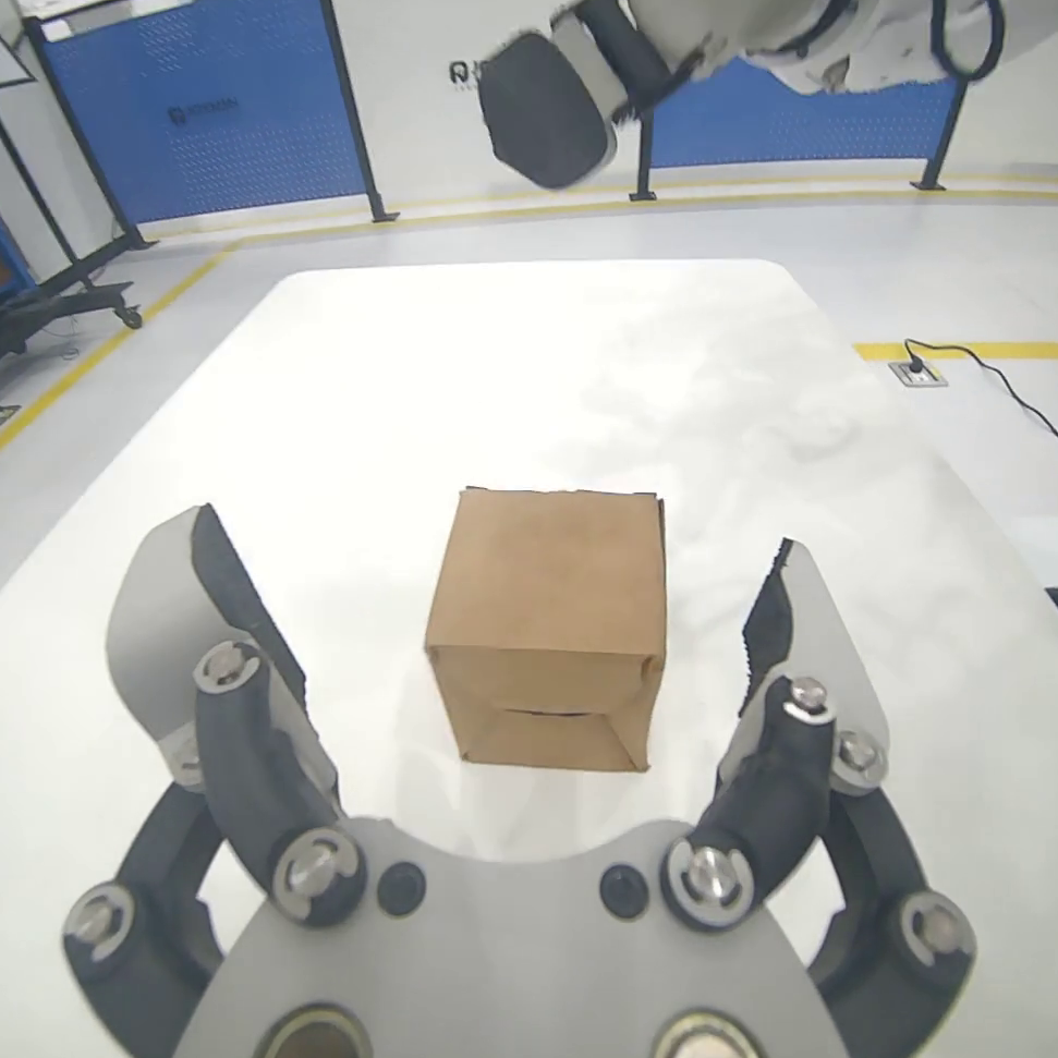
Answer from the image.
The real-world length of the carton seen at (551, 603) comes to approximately 11.1 cm.
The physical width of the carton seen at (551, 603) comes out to 7.4 cm.
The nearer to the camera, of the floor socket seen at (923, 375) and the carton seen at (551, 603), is the carton.
